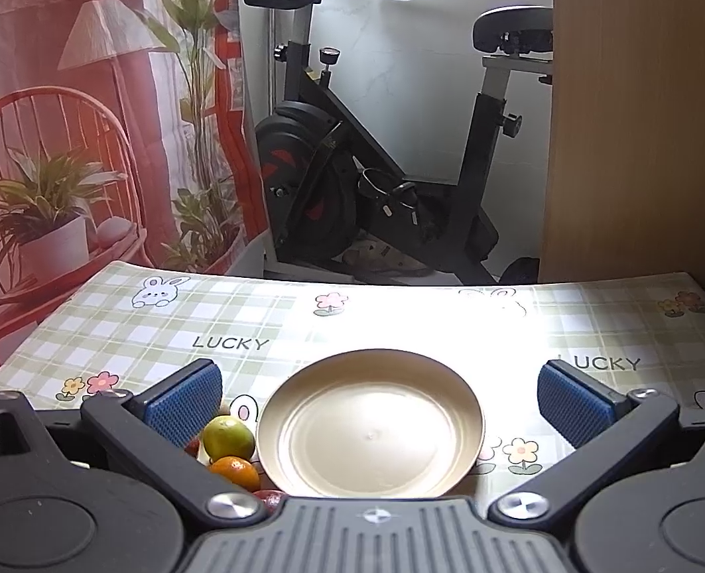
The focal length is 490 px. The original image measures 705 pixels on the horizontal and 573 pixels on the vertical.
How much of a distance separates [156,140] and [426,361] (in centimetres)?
77.2

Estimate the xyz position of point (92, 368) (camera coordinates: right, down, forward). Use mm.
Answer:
(-314, 104, 537)

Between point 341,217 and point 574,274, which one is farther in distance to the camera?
point 341,217

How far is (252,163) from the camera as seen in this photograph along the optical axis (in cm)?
136.4

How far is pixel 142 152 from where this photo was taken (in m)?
0.910

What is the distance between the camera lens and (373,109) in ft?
4.934

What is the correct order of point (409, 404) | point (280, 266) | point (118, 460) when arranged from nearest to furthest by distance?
point (118, 460)
point (409, 404)
point (280, 266)

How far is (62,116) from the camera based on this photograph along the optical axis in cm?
72.7

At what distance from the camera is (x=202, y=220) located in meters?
1.179

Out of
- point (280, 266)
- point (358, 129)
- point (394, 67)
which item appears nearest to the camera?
point (358, 129)

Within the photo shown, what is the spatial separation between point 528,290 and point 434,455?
0.964 feet

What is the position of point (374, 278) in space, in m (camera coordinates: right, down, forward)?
(0.066, -0.023, 1.514)

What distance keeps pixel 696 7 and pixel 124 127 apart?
95.9 cm

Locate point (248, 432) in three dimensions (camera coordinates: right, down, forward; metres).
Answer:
(-0.090, 0.126, 0.409)

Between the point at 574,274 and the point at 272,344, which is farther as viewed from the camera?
the point at 574,274

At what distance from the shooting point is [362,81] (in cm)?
148.0

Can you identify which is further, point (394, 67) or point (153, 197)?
point (394, 67)

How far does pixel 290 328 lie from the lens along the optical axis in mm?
585

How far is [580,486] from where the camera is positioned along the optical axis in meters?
0.061

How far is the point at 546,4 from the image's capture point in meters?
1.038

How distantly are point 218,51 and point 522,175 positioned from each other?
915mm

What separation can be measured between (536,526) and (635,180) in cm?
65.4

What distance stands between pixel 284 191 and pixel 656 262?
3.639 ft
